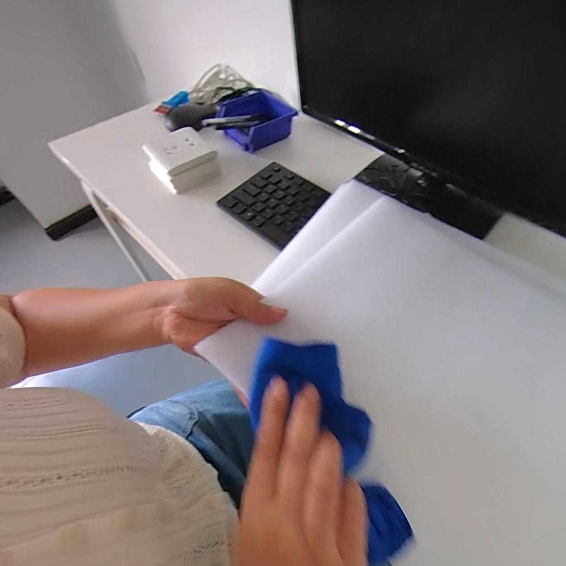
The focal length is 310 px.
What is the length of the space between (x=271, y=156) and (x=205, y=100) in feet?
0.770

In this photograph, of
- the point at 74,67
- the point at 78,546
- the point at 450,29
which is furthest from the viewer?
the point at 74,67

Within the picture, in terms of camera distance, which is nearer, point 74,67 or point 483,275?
point 483,275

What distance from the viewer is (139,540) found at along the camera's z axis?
0.690ft

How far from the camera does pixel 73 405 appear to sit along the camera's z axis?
0.245 meters

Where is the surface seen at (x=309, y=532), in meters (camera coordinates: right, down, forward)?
(0.015, 0.145, 0.180)

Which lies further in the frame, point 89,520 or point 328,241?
point 328,241

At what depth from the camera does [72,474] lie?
0.668 ft

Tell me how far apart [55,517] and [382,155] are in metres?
0.563

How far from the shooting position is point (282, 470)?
0.199 metres

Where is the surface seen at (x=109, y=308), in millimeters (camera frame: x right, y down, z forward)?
(-168, 25, 300)

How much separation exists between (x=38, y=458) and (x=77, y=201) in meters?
1.578

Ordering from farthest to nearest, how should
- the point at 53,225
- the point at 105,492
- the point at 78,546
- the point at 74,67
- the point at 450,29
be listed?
the point at 53,225, the point at 74,67, the point at 450,29, the point at 105,492, the point at 78,546

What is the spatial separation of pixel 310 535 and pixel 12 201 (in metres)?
2.300

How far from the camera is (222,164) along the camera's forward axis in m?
0.516

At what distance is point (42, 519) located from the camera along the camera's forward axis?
0.174m

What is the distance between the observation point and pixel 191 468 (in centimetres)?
38.0

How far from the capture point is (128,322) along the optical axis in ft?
0.953

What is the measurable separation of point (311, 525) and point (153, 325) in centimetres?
19.7

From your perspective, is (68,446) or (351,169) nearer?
(68,446)

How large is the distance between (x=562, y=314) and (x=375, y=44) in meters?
0.446

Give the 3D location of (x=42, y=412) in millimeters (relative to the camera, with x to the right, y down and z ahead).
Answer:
(-175, 94, 226)

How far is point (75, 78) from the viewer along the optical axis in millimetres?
656
